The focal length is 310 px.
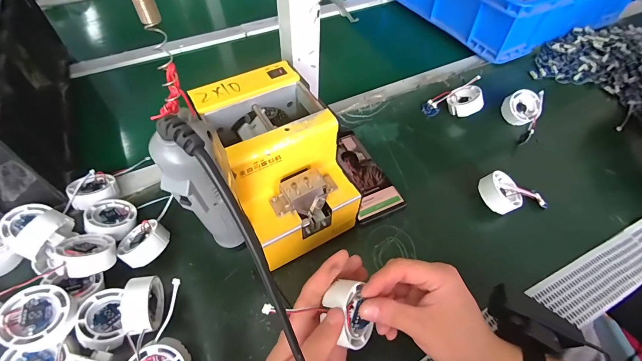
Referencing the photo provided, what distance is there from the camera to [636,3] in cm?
80.8

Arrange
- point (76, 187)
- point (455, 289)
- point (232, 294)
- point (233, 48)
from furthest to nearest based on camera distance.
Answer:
point (233, 48) > point (76, 187) > point (232, 294) > point (455, 289)

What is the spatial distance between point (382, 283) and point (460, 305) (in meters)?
0.066

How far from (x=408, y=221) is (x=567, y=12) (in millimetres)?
569

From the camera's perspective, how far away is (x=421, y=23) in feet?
2.498

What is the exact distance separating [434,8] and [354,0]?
0.235 m

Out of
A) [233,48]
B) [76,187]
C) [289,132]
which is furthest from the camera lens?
[233,48]

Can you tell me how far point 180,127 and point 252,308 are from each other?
10.57 inches

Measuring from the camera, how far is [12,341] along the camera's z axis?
10.66 inches

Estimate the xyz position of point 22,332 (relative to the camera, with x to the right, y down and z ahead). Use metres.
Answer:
(-0.267, 0.136, 0.277)

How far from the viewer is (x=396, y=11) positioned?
0.817 m

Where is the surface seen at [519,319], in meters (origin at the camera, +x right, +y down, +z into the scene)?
(0.177, 0.124, 0.277)

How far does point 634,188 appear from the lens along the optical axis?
45.1 centimetres

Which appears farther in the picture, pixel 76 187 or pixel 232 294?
pixel 76 187

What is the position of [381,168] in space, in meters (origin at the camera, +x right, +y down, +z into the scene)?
(0.090, -0.018, 0.463)

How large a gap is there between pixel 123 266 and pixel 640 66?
94.8 cm

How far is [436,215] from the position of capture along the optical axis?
424 millimetres

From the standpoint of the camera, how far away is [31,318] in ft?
0.932

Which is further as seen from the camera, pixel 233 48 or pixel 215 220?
pixel 233 48

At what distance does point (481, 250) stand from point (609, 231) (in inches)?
7.31

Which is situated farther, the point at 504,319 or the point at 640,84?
the point at 640,84

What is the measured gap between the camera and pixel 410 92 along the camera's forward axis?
0.551m

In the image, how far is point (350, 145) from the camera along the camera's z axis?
48.2cm
